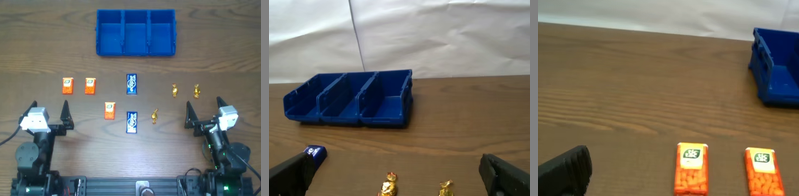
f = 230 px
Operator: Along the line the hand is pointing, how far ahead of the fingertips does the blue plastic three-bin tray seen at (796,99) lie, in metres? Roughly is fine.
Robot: 0.25
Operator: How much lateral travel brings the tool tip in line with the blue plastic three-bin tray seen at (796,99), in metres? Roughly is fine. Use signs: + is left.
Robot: -0.14
